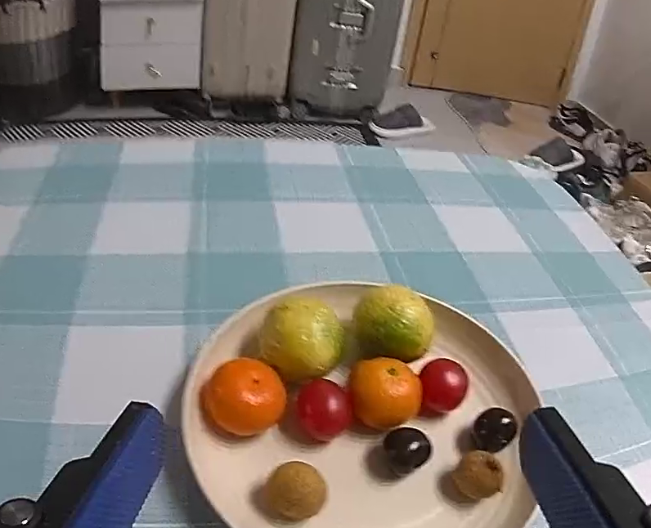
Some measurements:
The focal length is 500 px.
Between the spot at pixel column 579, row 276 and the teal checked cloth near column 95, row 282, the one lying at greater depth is the spot at pixel column 579, row 276.
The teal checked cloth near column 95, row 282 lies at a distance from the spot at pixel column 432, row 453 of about 245 mm.
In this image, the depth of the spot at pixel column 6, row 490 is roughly 196 mm.
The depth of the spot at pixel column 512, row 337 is 339 mm.
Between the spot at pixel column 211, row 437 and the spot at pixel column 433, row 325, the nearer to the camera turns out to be the spot at pixel column 211, row 437.
